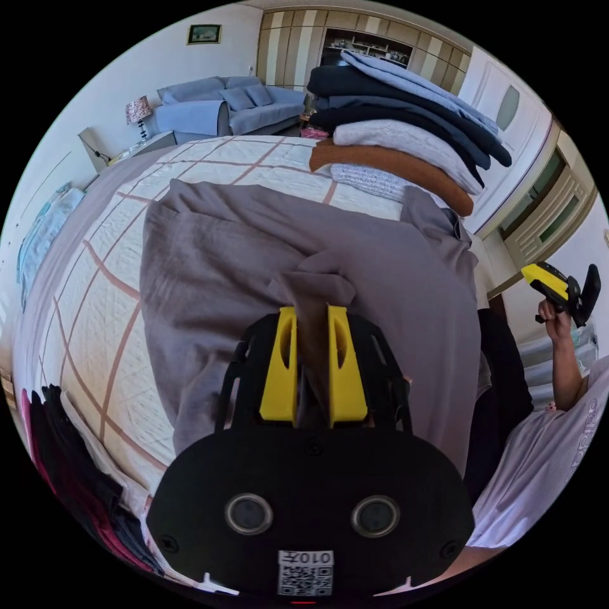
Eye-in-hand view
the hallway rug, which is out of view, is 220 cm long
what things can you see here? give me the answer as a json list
["bed", "folded clothes", "grey-brown garment", "sofa", "cushions", "table lamp", "framed picture", "door", "person", "handheld gripper"]

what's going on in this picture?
a gripper with yellow jaws is pinching a piece of clothing laid out on a bed, with a stack of folded clothes nearby and a person at the right holding another gripper.

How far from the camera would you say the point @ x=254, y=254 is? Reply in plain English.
Close to 23.2 cm.

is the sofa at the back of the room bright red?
no, the sofa is a light blue-grey.

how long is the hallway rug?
the hallway rug is 220 cm long.

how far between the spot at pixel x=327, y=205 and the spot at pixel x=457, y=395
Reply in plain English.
36.2 cm or so.

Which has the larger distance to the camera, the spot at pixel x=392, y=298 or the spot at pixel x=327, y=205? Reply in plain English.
The spot at pixel x=327, y=205.

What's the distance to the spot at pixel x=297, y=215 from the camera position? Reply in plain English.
Approximately 26.2 cm.

